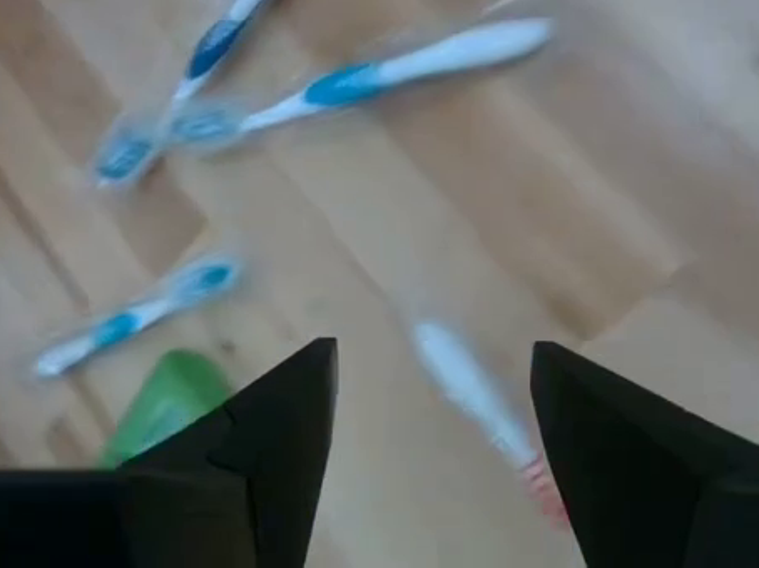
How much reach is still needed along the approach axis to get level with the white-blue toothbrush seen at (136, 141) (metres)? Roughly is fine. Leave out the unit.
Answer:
0.16
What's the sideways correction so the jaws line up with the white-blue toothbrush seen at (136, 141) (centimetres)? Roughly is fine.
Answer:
13 left
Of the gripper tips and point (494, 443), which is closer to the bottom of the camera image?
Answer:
point (494, 443)
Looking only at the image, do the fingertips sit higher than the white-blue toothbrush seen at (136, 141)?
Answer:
no
